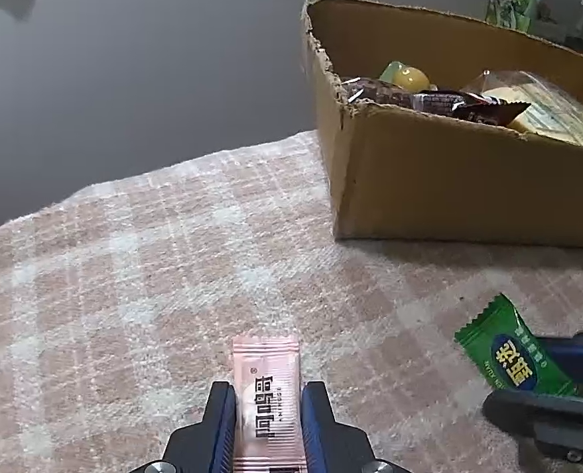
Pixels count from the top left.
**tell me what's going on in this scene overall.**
a dark gripper is positioned around a small pale pink packet lying on a pink and white checked cloth. an open cardboard box with wrapped items sits at the top right, and a green packet is near another dark gripper on the right. the background is plain and grey.

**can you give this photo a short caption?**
a gripper reaches for a small wrapped packet on a checked cloth beside a cardboard box.

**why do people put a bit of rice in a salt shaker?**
to absorb moisture and stop clumping

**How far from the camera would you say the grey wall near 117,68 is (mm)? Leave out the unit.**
512

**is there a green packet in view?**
yes, on the right side

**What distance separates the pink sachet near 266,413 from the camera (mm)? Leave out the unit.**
116

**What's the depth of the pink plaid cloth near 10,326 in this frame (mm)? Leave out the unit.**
133

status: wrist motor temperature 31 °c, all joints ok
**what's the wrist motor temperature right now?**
the wrist motor is at 31 °c.

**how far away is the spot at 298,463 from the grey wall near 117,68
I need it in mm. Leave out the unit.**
567

